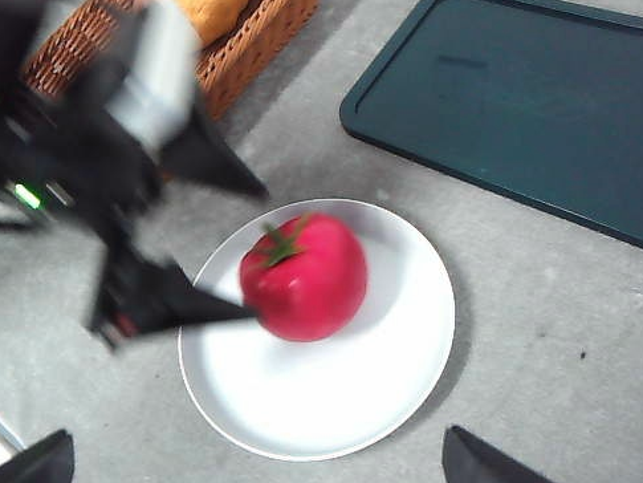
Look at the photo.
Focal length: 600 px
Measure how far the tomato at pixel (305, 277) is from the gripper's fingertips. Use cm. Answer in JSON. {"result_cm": 21.9}
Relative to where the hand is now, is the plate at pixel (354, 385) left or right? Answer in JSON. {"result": "right"}
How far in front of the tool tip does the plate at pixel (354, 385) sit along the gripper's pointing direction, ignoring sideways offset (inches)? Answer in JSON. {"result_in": 9.0}
